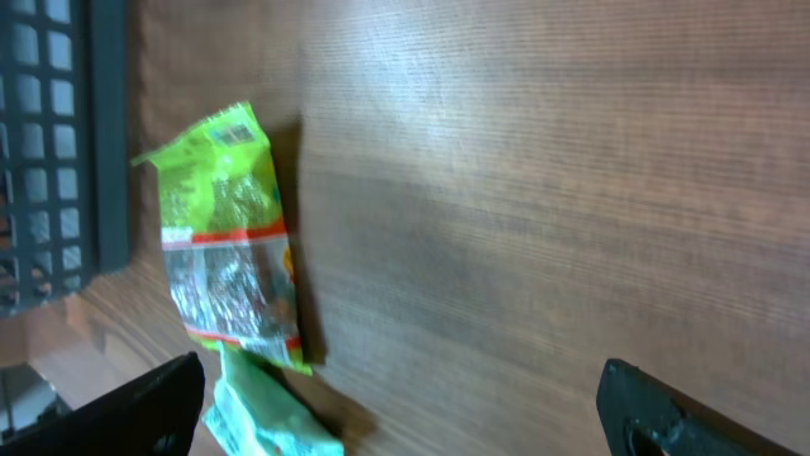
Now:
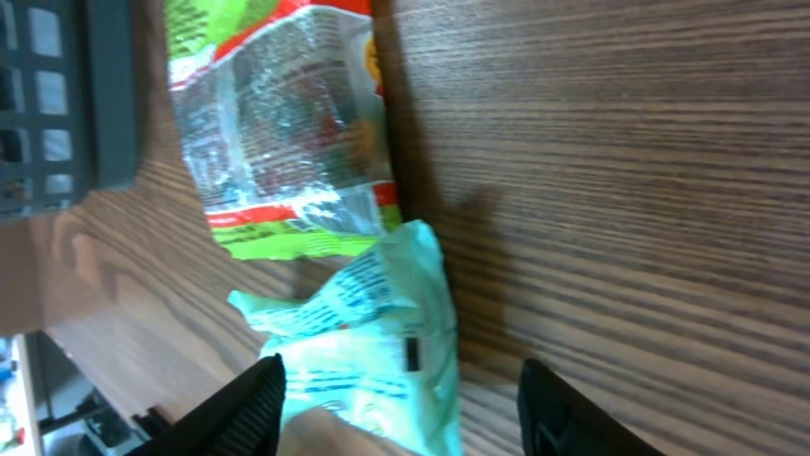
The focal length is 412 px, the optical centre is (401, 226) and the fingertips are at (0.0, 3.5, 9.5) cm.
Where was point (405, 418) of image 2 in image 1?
out of view
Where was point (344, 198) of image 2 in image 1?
[268, 344]
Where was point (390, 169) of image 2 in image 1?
[296, 325]
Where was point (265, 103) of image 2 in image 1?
[223, 282]
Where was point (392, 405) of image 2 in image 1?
out of view
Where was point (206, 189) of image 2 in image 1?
[185, 316]
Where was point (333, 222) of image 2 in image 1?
[262, 352]
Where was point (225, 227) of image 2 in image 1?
[197, 336]
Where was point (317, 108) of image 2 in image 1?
[252, 293]
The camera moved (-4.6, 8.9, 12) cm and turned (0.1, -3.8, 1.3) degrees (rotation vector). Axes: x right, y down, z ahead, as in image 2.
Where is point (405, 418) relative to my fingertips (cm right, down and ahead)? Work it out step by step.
In image 1: out of view, so can't triangulate
Estimated depth ~ 12.9 cm
Right of the camera = (x - centre x) * depth / focal length = (405 - 401) * 12.9 / 412 = 0.1 cm
Down from the camera = (y - centre y) * depth / focal length = (418 - 226) * 12.9 / 412 = 6.0 cm
Offset = (right, down, depth) - fingertips = (0.1, 6.0, 12.9) - (0.0, 3.5, 9.5) = (0.1, 2.5, 3.4) cm
Between the fingers? no
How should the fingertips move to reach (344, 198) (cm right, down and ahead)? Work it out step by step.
In image 1: (268, 344)
Lens distortion: small
Without the rotation = (268, 344) rotated by (-0.1, 3.8, -1.3) degrees = (300, 345)
Disparity in y = 345 - 198 = 147 px
Pixels from centre = 345 - 226 = 119 px
Depth = (focal length * move down - pixels from centre * move ahead) / disparity = (412 * 8.9 - 119 * 12) / 147 = (3666.8 - 1428) / 147 = 2238.8 / 147 = 15.2 cm
Right of the camera = (x - centre x) * depth / focal length = (344 - 401) * 15.2 / 412 = -2.1 cm
Down from the camera = (y - centre y) * depth / focal length = (198 - 226) * 15.2 / 412 = -1.0 cm
Offset = (right, down, depth) - fingertips = (-2.1, -1.0, 15.2) - (0.0, 3.5, 9.5) = (-2.1, -4.5, 5.7) cm
Between the fingers? no
